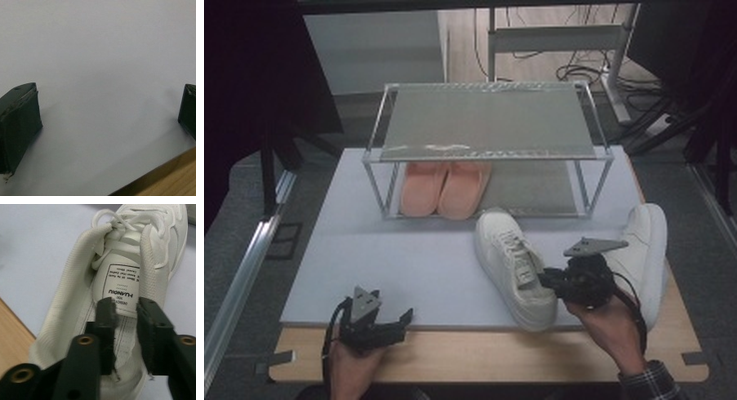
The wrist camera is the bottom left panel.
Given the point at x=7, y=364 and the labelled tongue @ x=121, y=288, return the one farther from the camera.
The more distant is the point at x=7, y=364.
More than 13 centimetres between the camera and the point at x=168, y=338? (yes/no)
no
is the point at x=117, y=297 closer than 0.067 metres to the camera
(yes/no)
no
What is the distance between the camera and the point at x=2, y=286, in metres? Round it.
I'd estimate 0.27 metres.
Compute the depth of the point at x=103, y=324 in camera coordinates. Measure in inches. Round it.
Its depth is about 3 inches.
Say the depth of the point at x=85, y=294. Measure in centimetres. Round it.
About 18 centimetres from the camera.
